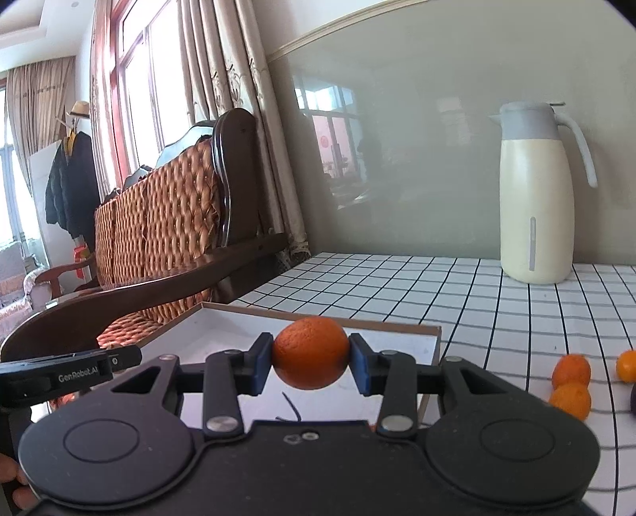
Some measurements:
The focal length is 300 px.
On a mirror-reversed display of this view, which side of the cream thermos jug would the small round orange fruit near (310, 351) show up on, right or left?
right
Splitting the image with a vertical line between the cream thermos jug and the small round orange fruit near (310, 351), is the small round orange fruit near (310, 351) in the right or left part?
left
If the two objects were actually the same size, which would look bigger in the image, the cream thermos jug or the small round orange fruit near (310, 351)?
the small round orange fruit
